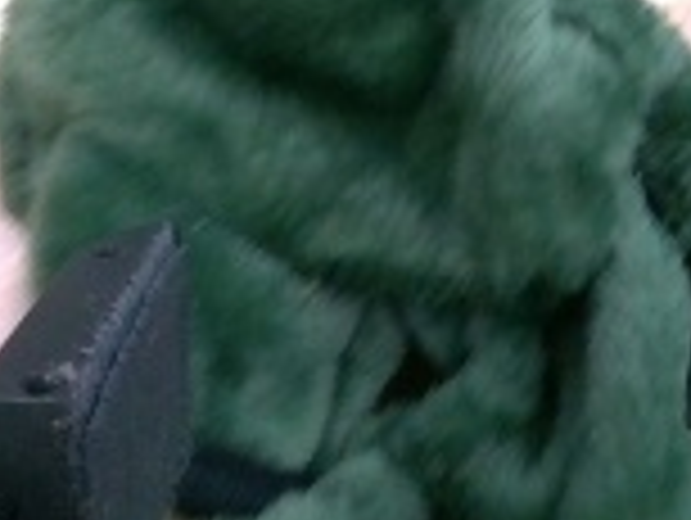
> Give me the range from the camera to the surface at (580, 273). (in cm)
Approx. 14.5 centimetres
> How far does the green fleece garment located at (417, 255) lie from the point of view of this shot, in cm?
Approx. 15.2 centimetres
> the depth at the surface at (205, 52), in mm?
Approx. 152 millimetres
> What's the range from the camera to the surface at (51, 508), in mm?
Approx. 68 millimetres
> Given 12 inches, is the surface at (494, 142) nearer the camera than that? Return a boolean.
True
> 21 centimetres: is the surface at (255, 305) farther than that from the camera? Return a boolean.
False
